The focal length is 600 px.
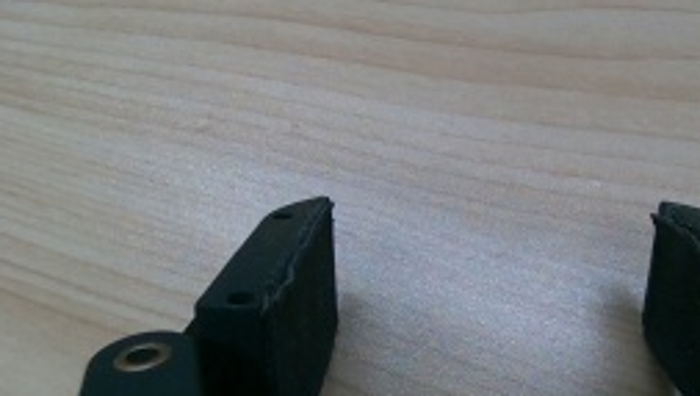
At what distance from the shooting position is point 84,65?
5.95 inches

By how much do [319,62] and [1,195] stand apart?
2.80 inches

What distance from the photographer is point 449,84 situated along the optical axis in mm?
136

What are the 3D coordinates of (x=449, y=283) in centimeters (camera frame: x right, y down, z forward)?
(1.9, 1.6, 11.1)

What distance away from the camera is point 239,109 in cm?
13.9

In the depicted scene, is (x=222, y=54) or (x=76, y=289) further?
(x=222, y=54)

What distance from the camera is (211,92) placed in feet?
0.47

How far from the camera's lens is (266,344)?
6.7cm

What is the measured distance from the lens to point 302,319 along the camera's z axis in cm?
7.9

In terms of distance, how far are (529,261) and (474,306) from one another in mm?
14

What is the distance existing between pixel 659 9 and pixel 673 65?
0.061 ft

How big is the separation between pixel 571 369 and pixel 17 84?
0.444 feet

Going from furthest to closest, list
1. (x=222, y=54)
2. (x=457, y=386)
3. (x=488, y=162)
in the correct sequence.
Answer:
(x=222, y=54)
(x=488, y=162)
(x=457, y=386)

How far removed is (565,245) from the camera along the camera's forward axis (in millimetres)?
112

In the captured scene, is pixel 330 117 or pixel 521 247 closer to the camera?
pixel 521 247

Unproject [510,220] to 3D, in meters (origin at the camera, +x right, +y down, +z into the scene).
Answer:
(0.032, 0.004, 0.116)

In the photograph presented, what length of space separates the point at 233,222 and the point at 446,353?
0.162 feet

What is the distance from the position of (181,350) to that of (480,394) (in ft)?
0.18

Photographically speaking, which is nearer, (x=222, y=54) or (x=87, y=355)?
(x=87, y=355)

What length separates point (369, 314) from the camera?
0.360ft

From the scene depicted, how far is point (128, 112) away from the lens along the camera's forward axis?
0.14 m

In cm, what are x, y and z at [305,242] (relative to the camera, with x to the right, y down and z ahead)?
(-0.6, 0.6, 8.2)

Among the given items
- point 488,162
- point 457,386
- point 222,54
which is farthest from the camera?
point 222,54
